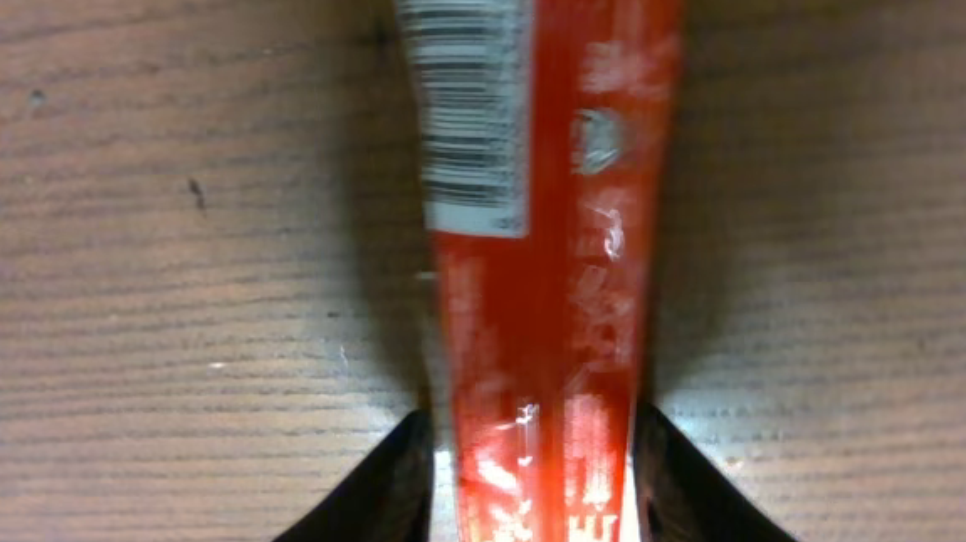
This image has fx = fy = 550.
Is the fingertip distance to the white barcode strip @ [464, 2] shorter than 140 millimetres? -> yes
